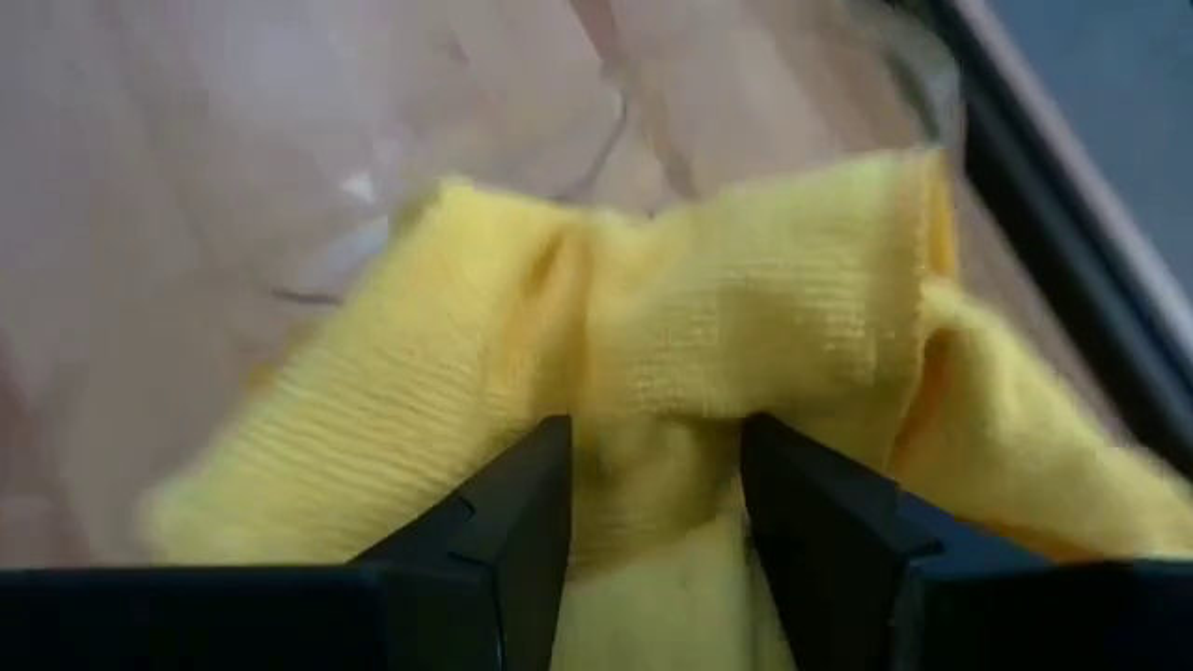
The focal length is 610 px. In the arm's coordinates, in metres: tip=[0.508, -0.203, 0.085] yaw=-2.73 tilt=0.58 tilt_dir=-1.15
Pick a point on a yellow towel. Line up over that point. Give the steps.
Yellow towel: pixel (651, 438)
Where the gripper would land: (667, 441)
Error right in the picture ~ -0.002 m
Error up in the picture ~ 0.000 m
Picture right, in the arm's axes = (cos(yaw), sin(yaw)) = (cos(-2.73), sin(-2.73)) = (-0.916, -0.400)
Picture up, in the arm's axes = (-sin(yaw), cos(yaw)) = (0.400, -0.916)
Move = error right * picture right + error up * picture up = -0.002 * (-0.916, -0.400) + 0.000 * (0.400, -0.916) = (0.002, 0.001) m
New position = tip + move = (0.508, -0.203) + (0.002, 0.001) = (0.510, -0.202) m
Distance to move = sqrt(0.002**2 + 0.001**2) = 0.002 m
Lined up to begin with (within 0.02 m)? 0.002 < 0.02, so yes
